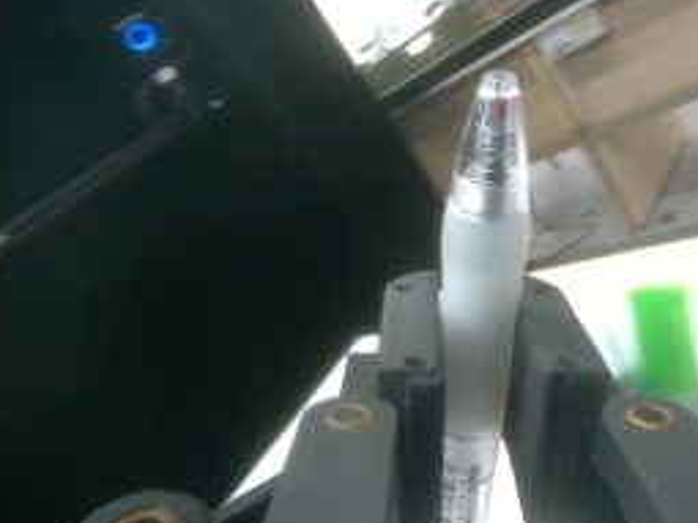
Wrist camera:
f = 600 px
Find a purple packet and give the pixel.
purple packet not found
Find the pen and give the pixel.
x=483, y=245
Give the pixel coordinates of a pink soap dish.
not in frame
